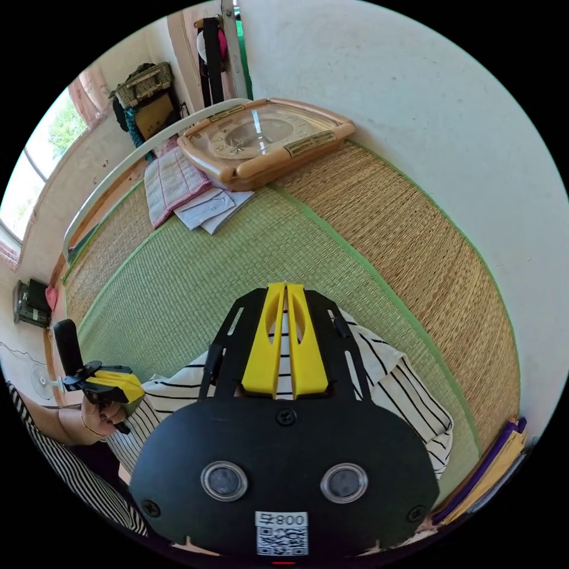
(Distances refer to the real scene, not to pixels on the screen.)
The straight-line distance between the point at [179, 178] and the point at [285, 152] is three hundred twenty-two millimetres.
The z-distance from the camera to the point at [220, 188] is three hundred thirty-seven millimetres.
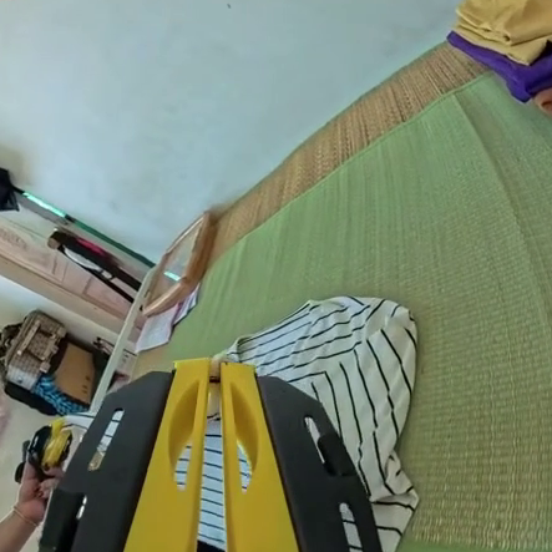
The straight-line distance between the point at [77, 389] and the point at [20, 140] is two thousand two hundred fifty-five millimetres.
The z-distance from the camera to the point at [36, 343] is two thousand four hundred thirty-four millimetres.
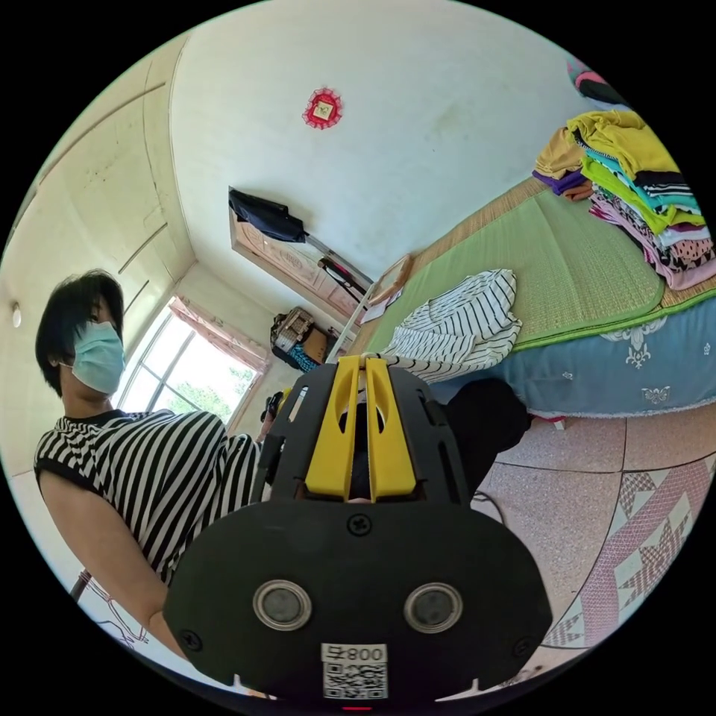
The straight-line distance between the point at [379, 323] and the point at [545, 411] is one thousand ninety-nine millimetres.
The z-distance from the camera to the point at [261, 313] is three thousand seven hundred twenty-two millimetres.
